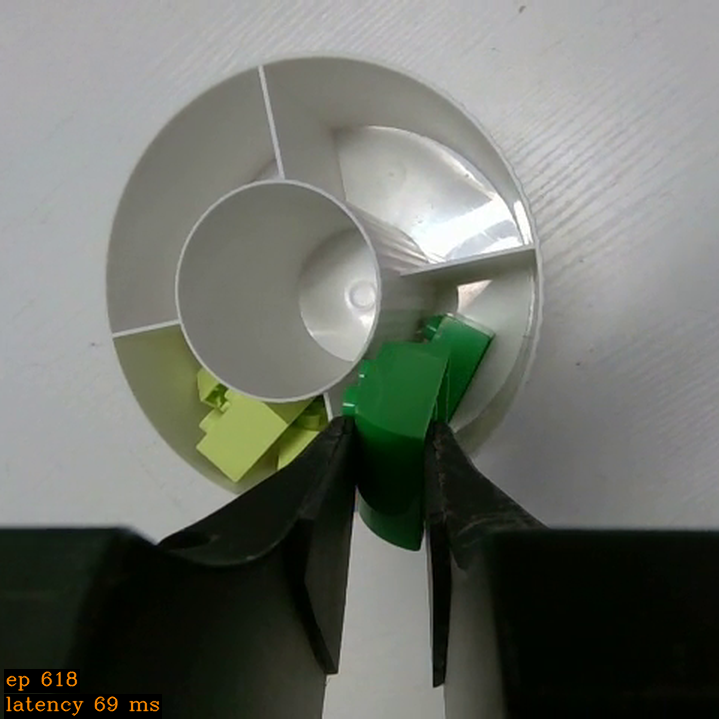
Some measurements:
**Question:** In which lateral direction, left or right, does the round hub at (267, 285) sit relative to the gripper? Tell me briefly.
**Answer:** The answer is left.

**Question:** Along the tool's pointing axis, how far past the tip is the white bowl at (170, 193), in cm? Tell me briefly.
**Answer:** About 10 cm along the axis.

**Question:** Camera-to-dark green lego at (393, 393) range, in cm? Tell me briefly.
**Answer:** Roughly 14 cm.

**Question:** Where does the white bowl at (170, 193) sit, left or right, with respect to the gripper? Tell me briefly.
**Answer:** left

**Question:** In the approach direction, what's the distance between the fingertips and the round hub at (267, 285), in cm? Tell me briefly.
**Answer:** 8 cm along the approach axis.

